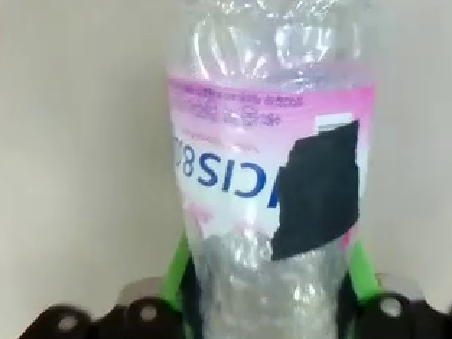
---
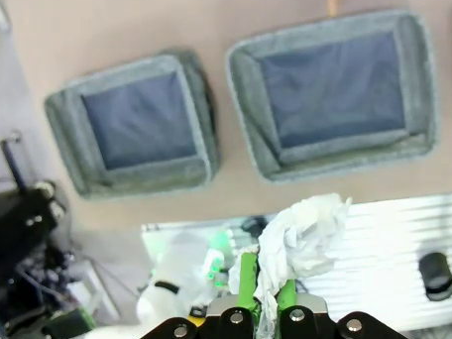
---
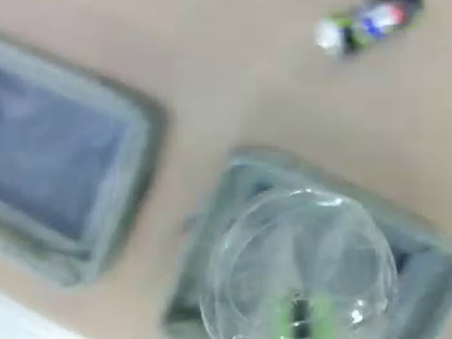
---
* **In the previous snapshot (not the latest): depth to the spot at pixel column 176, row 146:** 65 centimeters
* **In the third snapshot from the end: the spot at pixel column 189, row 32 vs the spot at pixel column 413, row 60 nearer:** the spot at pixel column 189, row 32
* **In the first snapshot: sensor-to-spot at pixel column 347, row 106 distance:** 11 centimeters
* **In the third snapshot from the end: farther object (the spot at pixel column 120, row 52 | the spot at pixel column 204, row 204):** the spot at pixel column 120, row 52
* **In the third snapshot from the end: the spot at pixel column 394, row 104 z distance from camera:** 16 centimeters
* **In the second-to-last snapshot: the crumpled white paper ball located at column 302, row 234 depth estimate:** 13 centimeters
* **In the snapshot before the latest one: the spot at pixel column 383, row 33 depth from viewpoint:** 49 centimeters
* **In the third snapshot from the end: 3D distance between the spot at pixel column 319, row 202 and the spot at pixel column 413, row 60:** 7 centimeters
